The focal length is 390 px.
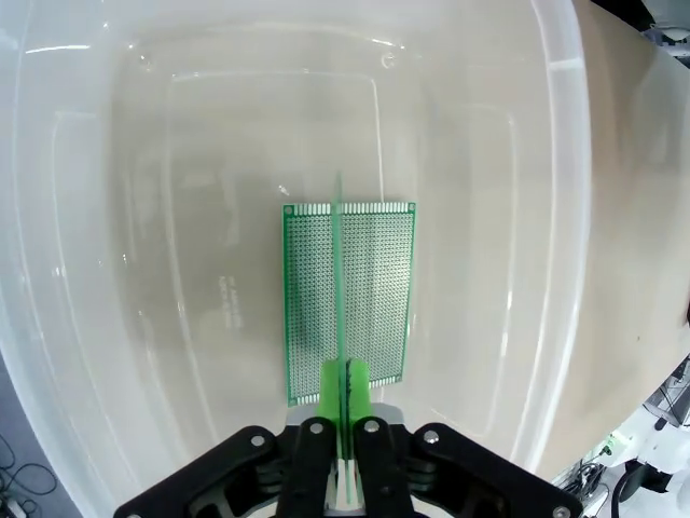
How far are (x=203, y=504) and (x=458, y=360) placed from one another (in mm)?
230

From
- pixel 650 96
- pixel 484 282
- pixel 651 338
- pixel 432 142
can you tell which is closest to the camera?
pixel 432 142

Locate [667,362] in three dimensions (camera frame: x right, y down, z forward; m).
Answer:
(0.625, 0.194, 0.552)

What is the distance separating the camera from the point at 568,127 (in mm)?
138

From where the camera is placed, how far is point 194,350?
0.634 feet

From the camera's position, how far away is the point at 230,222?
186mm

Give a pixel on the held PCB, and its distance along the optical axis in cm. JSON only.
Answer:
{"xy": [337, 291], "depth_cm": 21.1}

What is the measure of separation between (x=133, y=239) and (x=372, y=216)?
127 millimetres

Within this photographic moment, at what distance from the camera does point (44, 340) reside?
158 millimetres

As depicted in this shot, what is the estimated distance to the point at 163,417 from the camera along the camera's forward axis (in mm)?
193

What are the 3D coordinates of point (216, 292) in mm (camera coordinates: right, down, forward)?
(-67, 16, 192)

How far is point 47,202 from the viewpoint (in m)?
0.147

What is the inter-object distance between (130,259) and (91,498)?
0.172 m

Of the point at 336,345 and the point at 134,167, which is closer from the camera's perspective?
the point at 134,167

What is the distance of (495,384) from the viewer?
303 millimetres

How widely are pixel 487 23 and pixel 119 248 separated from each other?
0.867 feet

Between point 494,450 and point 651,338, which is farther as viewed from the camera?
point 651,338

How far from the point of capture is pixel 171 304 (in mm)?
183
